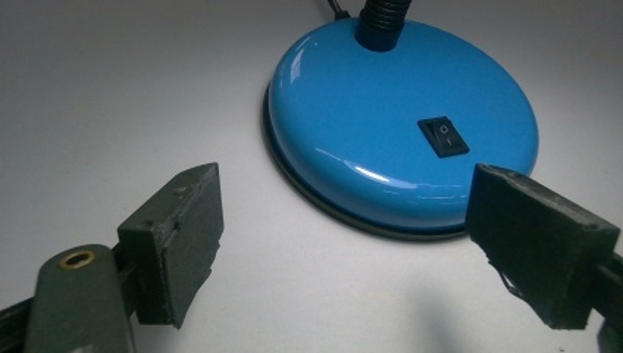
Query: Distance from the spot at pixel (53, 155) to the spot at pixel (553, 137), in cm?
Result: 27cm
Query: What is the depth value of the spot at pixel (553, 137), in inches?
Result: 7in
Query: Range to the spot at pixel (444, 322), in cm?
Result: 12cm
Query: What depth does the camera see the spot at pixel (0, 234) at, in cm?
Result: 12cm
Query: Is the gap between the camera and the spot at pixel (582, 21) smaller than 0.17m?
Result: no
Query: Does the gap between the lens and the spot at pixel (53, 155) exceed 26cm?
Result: no
